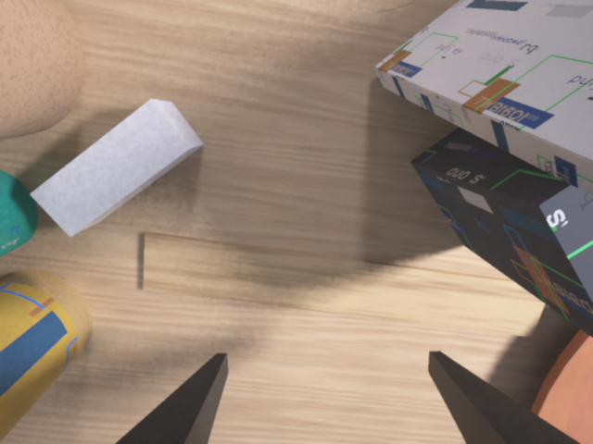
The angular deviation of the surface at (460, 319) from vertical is 90 degrees.
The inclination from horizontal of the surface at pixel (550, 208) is 0 degrees.
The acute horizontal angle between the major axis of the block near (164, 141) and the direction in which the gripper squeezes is 34 degrees.
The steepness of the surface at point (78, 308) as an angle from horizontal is 90 degrees.
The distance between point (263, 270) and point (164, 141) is 3 inches.
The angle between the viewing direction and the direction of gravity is 16 degrees.
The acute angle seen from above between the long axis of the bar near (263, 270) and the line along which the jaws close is 10 degrees.
